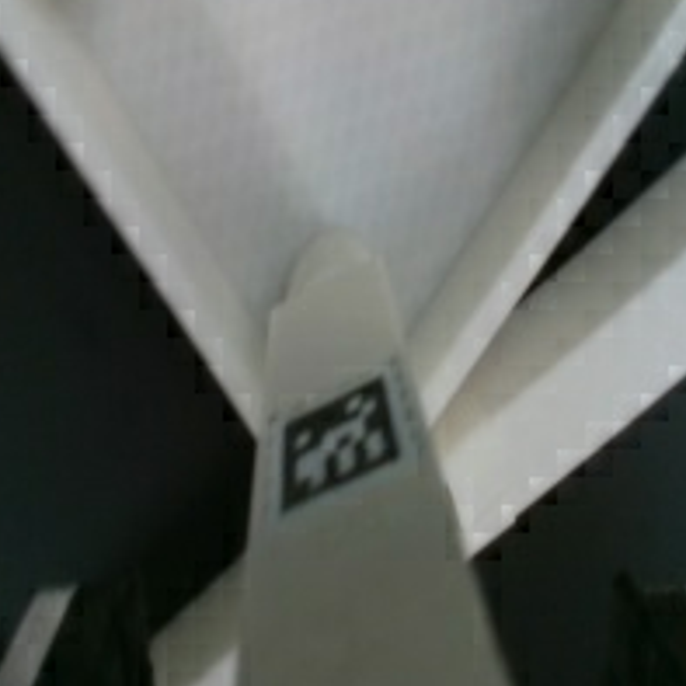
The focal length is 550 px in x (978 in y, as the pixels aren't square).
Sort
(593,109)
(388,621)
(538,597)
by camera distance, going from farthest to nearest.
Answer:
(538,597) > (593,109) > (388,621)

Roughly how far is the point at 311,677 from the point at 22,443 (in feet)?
0.49

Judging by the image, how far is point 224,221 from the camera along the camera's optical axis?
171 mm

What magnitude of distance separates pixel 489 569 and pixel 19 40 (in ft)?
0.58

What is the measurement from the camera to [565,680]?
0.22 m

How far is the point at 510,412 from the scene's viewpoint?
0.530ft

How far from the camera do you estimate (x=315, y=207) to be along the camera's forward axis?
0.17 metres

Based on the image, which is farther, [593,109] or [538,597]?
[538,597]

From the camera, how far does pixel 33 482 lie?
0.18 meters

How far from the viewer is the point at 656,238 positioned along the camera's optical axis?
0.545ft

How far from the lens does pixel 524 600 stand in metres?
0.21

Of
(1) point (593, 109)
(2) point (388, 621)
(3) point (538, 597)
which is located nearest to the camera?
(2) point (388, 621)

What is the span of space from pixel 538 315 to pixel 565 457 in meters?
0.03

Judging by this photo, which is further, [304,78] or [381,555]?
[304,78]

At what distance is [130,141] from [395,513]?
11.5 centimetres

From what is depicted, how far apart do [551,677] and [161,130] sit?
182 mm

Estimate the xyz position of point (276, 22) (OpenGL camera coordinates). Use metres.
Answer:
(-0.019, 0.053, -0.161)

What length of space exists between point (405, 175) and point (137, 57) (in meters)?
0.08

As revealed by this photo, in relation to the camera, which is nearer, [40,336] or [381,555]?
[381,555]

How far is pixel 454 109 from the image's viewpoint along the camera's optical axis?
0.557 feet

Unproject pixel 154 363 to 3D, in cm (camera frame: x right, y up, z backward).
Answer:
(-6.2, -0.4, -18.0)

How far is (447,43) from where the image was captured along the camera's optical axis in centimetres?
16.6

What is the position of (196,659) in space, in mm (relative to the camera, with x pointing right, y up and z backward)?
(-47, -58, -179)
